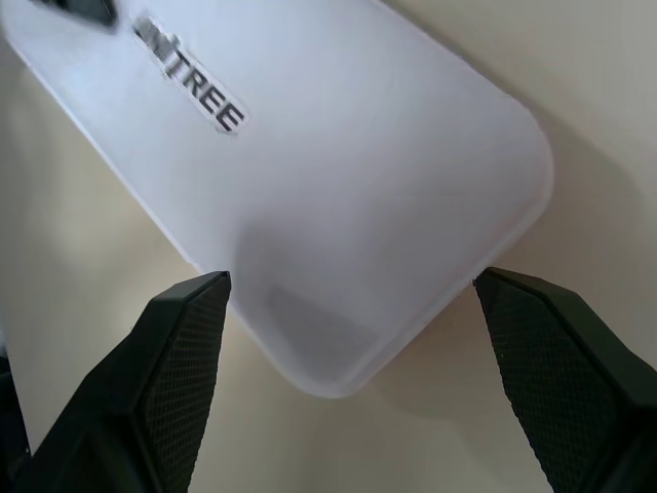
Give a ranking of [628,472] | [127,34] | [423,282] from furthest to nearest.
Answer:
[127,34] > [423,282] > [628,472]

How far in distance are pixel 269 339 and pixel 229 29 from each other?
9.1 centimetres

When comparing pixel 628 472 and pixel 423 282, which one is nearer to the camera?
pixel 628 472

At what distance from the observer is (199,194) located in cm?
11.7

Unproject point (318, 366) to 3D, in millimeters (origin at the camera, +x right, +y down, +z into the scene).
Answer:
(-1, 29, 97)

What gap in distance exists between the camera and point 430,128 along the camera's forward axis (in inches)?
3.70

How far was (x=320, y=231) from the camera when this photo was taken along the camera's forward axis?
100mm

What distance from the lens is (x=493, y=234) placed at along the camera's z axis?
0.290 ft

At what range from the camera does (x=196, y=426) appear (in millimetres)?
77

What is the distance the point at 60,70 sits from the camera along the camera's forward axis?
14.5 centimetres

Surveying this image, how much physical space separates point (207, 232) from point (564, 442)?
0.310ft

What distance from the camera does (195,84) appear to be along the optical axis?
119mm

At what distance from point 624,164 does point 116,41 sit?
0.16m

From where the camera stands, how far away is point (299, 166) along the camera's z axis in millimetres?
105

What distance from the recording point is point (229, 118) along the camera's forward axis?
4.53 inches

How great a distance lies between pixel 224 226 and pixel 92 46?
0.09 meters

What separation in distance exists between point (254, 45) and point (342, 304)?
0.259 feet

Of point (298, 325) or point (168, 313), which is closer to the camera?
point (168, 313)

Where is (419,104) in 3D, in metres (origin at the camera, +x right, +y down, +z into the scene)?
(0.023, -0.034, 0.098)

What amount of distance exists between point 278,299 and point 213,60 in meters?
0.07

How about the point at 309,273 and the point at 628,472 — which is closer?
the point at 628,472

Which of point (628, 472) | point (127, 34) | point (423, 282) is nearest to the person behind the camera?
point (628, 472)

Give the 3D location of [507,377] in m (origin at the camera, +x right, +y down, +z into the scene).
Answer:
(0.038, 0.027, 0.084)
